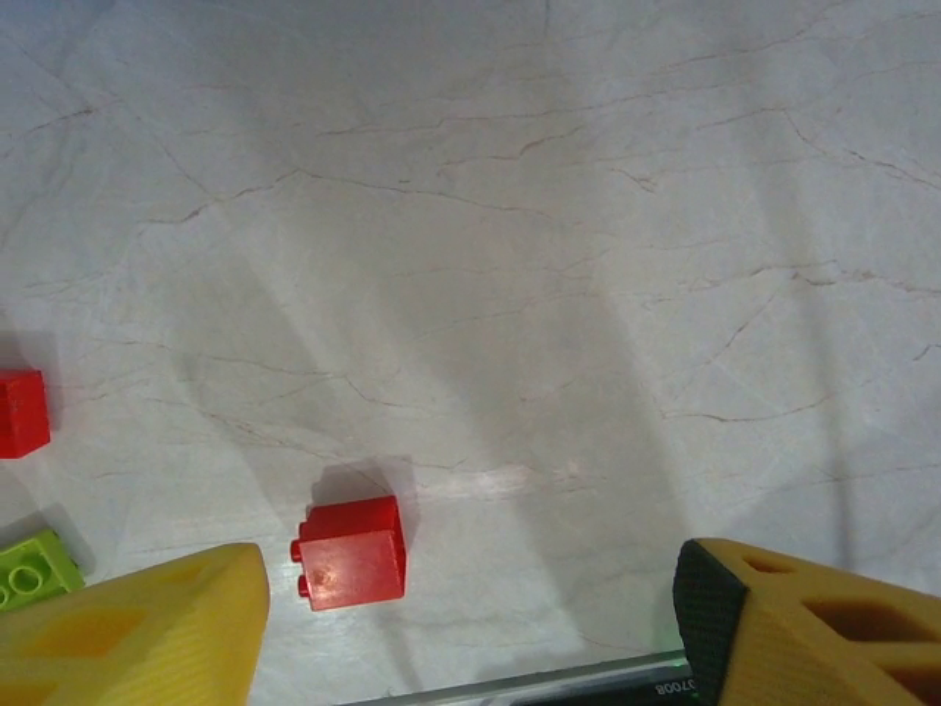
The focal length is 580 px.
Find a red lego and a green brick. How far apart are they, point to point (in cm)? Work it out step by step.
Red lego: at (347, 547), depth ~ 23.1 cm
Green brick: at (37, 567), depth ~ 24.4 cm
Difference in the image plane ~ 13.6 cm
Depth difference = 24.4 - 23.1 = 1.3 cm
Total distance = sqrt(difference in the image plane**2 + depth difference**2) = sqrt(13.6**2 + 1.3**2) = 13.7 cm
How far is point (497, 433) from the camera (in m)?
0.258
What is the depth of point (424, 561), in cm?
26.7
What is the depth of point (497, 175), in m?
0.238
